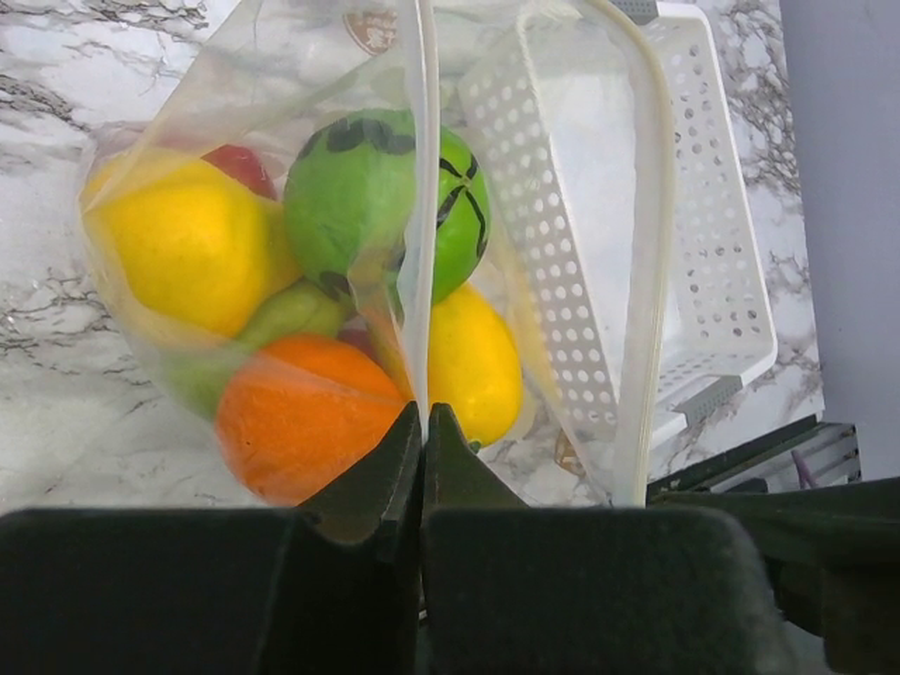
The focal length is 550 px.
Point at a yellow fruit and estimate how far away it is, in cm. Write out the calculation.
Position in the image: (473, 357)
Edge pixels: (475, 290), (475, 440)
Span in pixels = 440 - 290 = 150 px
Real span ~ 6.8 cm
Distance = focal length * real span / span in pixels = 550 * 6.8 / 150 = 24.9 cm
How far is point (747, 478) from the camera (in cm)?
58.4
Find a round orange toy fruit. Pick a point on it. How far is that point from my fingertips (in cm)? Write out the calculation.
Where the fingertips would meet: at (429, 414), depth ~ 14.9 cm
Round orange toy fruit: at (311, 404), depth ~ 19.9 cm
Forward = object depth - fingertip depth = 19.9 - 14.9 = 5.0 cm
Right of the fingertips ~ -4.5 cm
Down from the fingertips ~ 0.3 cm
Distance = sqrt(forward**2 + right**2 + down**2) = sqrt(5.0**2 + (-4.5)**2 + 0.3**2) = 6.7 cm
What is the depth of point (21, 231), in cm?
25.8
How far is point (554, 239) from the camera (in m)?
0.357
